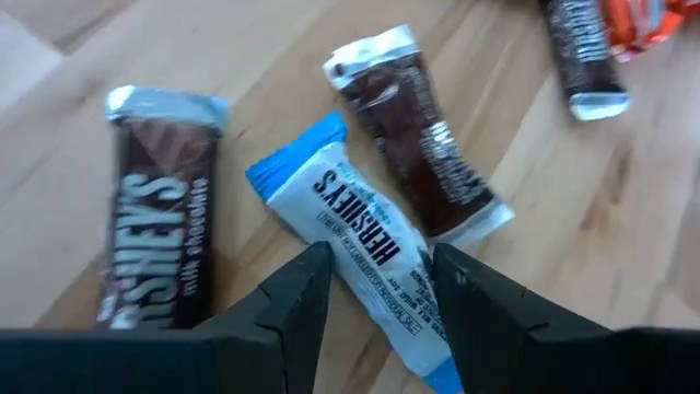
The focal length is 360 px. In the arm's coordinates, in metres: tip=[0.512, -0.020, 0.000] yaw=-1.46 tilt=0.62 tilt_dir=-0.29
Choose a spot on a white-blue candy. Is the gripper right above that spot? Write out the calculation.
White-blue candy: at (366, 246)
Where the gripper would land: (385, 261)
Error right in the picture ≈ -0.008 m
Error up in the picture ≈ 0.004 m
Picture right, in the arm's axes = (cos(yaw), sin(yaw)) = (cos(-1.46), sin(-1.46)) = (0.111, -0.994)
Picture up, in the arm's axes = (-sin(yaw), cos(yaw)) = (0.994, 0.111)
Move = error right * picture right + error up * picture up = -0.008 * (0.111, -0.994) + 0.004 * (0.994, 0.111) = (0.003, 0.008) m
Target = tip + move = (0.512, -0.020) + (0.003, 0.008) = (0.515, -0.012) m
Distance to move = sqrt(0.003^2 + 0.008^2) = 0.009 m
Lined up (within 0.02 m)? 0.009 < 0.02, so yes
